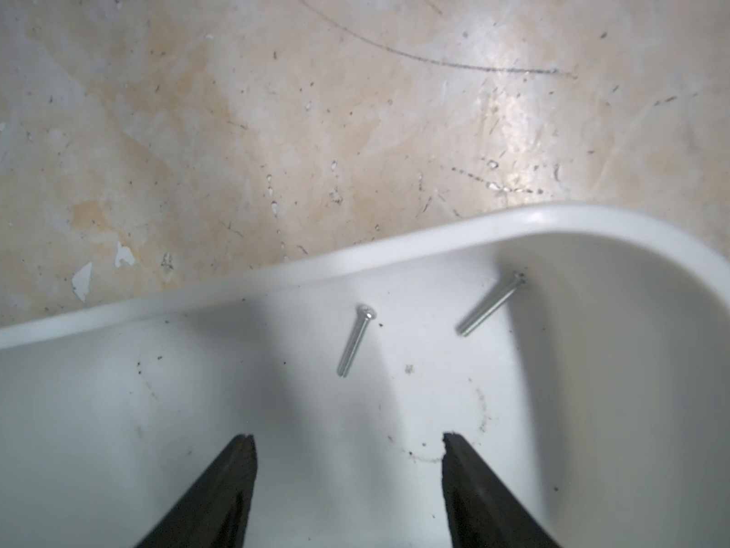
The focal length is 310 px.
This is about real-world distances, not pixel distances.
Q: How far is point x=11, y=522 located from point x=326, y=412? Round it. Reply in plain English.
A: Roughly 5 in in a straight line.
Q: From where this photo was taken, how far away is point x=82, y=179? Round it. Reply in plain English.
A: The depth is 6 in.
Q: Depth of point x=326, y=308 from the viewer? Round it. Reply in plain English.
A: 5 in or so.
Q: What is the true 3D distance from point x=82, y=179 to point x=326, y=308? Round it. Reply in plain English.
A: It comes to 5 in.
Q: the depth at point x=11, y=522? Round it. Reply in plain English.
A: 5 in, roughly.
Q: How much is the distance from point x=348, y=123 to point x=245, y=424? Round it. Reply in plain English.
A: They're about 6 in apart.
Q: what depth is point x=68, y=523 at
Round it. Reply in plain English.
A: 5 in, roughly.
Q: Out of point x=245, y=424 and point x=348, y=123, which one is the farther away? Reply in plain English.
A: Point x=245, y=424, it's more distant.
